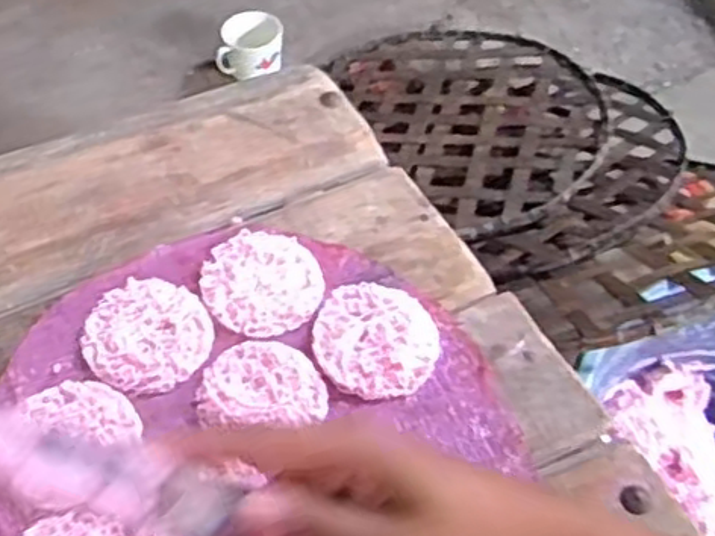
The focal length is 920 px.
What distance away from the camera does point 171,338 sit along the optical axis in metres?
0.583

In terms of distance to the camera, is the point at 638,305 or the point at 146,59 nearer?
the point at 638,305

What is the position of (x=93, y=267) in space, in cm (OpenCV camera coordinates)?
(-18.6, -0.1, 63.3)

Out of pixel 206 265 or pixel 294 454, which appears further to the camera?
pixel 206 265

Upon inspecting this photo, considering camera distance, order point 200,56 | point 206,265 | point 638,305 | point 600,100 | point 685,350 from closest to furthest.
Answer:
point 206,265 → point 638,305 → point 685,350 → point 600,100 → point 200,56

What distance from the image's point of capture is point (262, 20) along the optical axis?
3.811 feet

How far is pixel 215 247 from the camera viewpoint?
2.070ft

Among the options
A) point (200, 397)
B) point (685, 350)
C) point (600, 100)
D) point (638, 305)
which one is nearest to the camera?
point (200, 397)

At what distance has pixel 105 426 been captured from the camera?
544 mm

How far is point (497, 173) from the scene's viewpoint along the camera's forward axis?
3.330ft

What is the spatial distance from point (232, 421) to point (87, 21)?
0.951m

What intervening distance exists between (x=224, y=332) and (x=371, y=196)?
159mm

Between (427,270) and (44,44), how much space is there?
84.3cm

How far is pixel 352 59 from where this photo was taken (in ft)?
3.984

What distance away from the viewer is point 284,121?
71.8 centimetres

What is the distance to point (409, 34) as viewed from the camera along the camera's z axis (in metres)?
1.227

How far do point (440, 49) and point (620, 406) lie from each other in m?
0.550

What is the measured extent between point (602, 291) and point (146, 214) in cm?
41.2

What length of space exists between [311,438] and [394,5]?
1042 millimetres

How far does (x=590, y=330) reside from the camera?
2.543ft

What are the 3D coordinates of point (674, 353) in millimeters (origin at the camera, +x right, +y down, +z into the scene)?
(291, 79, 880)

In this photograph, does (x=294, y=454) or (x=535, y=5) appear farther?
(x=535, y=5)

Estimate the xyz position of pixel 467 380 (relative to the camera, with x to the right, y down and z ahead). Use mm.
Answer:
(69, 72, 596)
